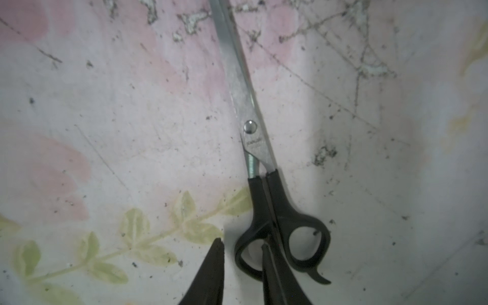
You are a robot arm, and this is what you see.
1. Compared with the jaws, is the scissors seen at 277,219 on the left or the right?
Right, that's it.
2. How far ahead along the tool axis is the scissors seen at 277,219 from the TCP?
Approx. 0.007m.
